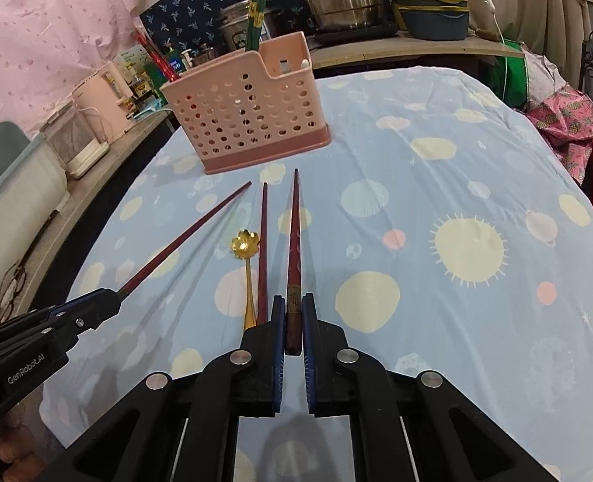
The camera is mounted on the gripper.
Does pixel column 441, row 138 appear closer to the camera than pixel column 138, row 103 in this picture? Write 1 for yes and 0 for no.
1

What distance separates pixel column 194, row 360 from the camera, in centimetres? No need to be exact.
approx. 19 cm

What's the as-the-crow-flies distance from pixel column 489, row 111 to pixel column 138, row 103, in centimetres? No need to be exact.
approx. 113 cm

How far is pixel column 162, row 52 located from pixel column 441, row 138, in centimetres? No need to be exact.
approx. 143 cm

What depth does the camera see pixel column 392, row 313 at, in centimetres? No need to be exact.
approx. 17 cm

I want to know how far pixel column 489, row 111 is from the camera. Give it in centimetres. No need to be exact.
approx. 29 cm

